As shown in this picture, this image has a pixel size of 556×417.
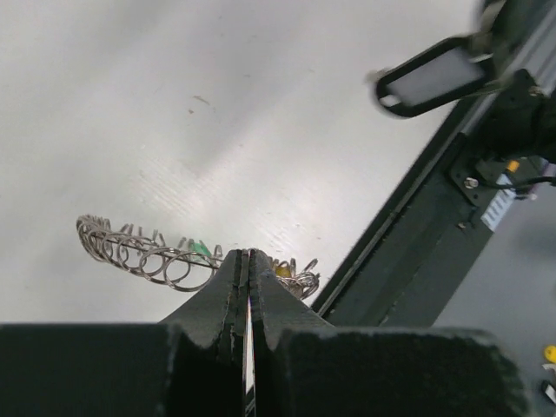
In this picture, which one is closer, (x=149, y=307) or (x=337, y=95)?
(x=149, y=307)

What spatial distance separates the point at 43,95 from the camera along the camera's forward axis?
322 millimetres

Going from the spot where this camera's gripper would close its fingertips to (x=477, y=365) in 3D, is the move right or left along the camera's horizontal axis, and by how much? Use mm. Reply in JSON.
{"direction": "right", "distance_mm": 28}

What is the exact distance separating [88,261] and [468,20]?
0.534 m

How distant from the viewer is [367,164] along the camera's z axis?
17.58 inches

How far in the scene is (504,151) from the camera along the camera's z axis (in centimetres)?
49.8

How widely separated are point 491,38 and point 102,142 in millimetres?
319

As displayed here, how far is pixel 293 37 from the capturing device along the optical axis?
1.338 ft

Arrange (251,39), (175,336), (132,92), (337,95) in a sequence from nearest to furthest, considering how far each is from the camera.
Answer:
(175,336) < (132,92) < (251,39) < (337,95)

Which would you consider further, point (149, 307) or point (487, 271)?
point (487, 271)

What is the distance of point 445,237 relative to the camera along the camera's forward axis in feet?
1.616

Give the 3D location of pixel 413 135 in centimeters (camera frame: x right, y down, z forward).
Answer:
(16.3, -8.9, 46.9)

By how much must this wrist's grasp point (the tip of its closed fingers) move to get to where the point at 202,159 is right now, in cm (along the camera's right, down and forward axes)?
(-6.4, -6.9, 22.7)

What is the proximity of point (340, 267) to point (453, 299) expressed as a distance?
177 mm

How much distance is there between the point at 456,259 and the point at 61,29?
0.513 m

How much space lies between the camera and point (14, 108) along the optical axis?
0.313 m

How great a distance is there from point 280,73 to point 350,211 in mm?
172

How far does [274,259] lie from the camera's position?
0.403 meters

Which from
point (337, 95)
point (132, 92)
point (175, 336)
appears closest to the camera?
point (175, 336)

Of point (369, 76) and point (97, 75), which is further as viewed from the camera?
point (369, 76)

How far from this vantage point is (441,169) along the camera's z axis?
0.491m

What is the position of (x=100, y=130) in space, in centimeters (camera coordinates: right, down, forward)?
(-16.5, -7.2, 34.0)

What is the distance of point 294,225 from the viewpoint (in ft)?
1.360

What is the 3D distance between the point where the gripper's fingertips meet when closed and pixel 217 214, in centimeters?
24.0

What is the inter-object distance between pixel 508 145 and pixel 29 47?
1.763ft

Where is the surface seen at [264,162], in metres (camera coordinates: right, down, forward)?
(-0.015, -0.048, 0.400)

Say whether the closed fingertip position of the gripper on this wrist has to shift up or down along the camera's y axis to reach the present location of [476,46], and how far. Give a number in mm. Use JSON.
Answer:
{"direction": "up", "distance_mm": 69}
